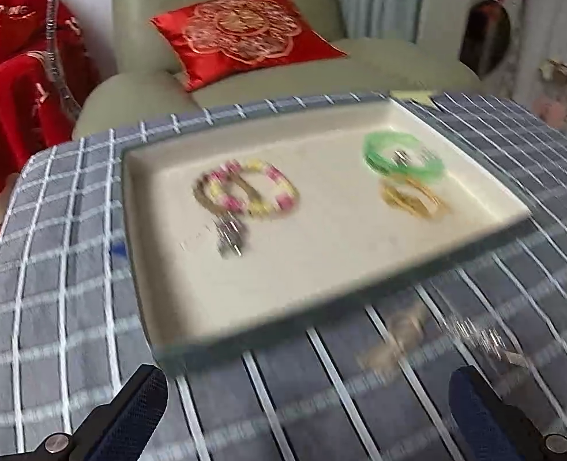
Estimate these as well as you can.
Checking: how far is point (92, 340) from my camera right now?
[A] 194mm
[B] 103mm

[A]

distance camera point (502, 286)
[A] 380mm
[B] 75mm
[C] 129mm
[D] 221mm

[D]

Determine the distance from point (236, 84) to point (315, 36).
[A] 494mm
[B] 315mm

[B]

